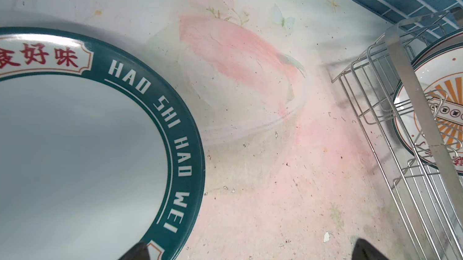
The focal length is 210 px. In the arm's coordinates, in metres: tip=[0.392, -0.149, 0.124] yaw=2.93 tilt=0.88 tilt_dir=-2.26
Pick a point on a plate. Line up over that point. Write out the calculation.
Plate: at (84, 155)
Spot straight below the gripper: (197, 228)
Gap right in the image ≈ -0.083 m
Gap up in the image ≈ 0.051 m
Image right, in the arm's axes = (cos(yaw), sin(yaw)) = (cos(2.93), sin(2.93)) = (-0.978, 0.210)
Image up, in the arm's axes = (-sin(yaw), cos(yaw)) = (-0.210, -0.978)
Move = gap right × image right + gap up × image up = -0.083 × (-0.978, 0.210) + 0.051 × (-0.210, -0.978) = (0.070, -0.067) m
Goal = tip + move = (0.392, -0.149) + (0.070, -0.067) = (0.462, -0.216) m
Length of the move = √(0.070² + (-0.067)²) = 0.097 m
Lined up before the move (within 0.02 m)? 0.097 ≥ 0.02, so no
